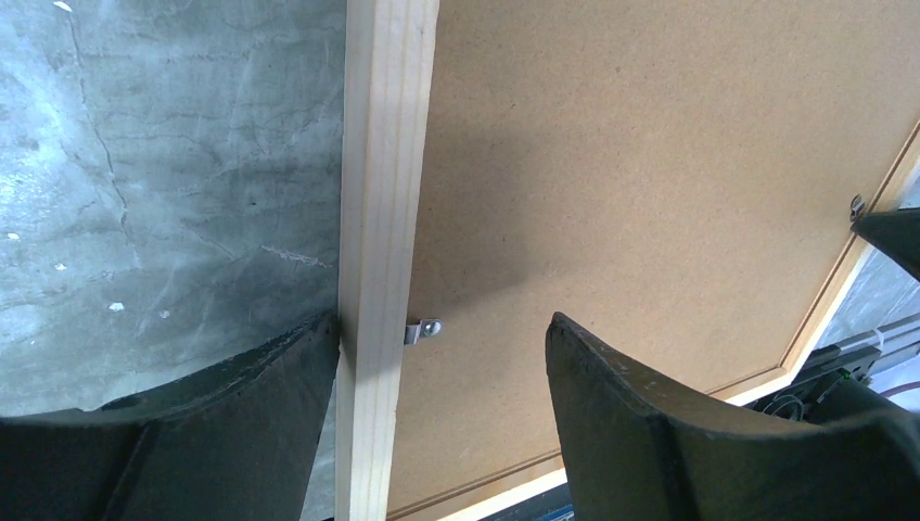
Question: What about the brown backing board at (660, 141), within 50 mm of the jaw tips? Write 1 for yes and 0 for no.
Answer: 0

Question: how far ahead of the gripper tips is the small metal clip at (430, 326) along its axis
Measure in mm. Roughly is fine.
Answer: 5 mm.

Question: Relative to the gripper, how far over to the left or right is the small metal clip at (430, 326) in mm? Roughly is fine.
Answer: Left: 4 mm.

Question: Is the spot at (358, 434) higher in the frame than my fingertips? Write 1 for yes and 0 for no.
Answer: 0.

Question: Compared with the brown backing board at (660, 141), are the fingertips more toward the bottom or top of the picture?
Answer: Bottom.

